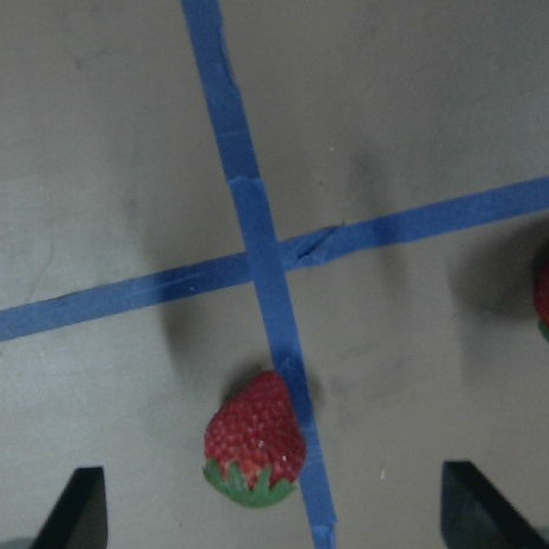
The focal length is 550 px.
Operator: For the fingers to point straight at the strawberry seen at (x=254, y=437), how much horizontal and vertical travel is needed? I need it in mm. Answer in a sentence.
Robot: To center the strawberry seen at (x=254, y=437) on the tool axis, the gripper moves 5 mm left and 11 mm up.
